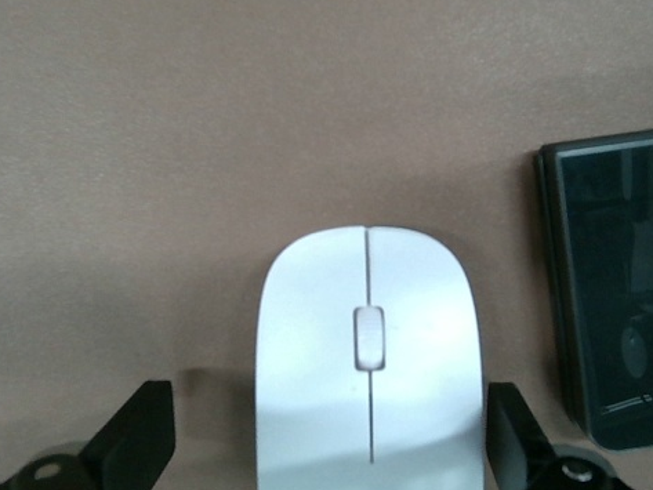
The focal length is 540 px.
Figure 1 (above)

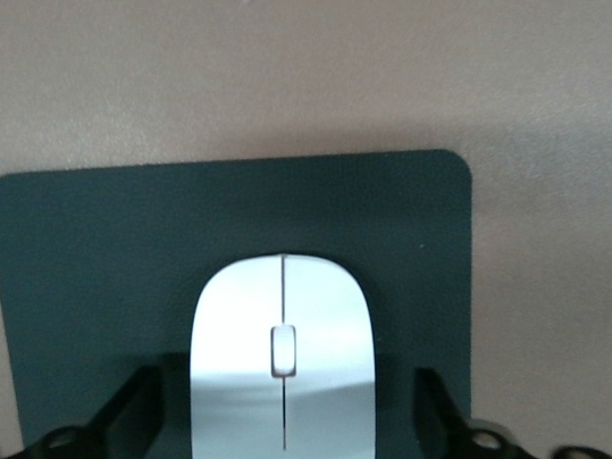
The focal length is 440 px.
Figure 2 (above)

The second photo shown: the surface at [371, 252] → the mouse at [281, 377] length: 5.2 cm
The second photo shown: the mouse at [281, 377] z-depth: 13.4 cm
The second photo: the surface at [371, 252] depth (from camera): 15.3 cm
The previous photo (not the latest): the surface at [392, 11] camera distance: 14.4 cm
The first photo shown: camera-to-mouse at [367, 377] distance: 13.1 cm
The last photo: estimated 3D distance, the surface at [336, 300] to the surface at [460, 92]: 8.2 cm
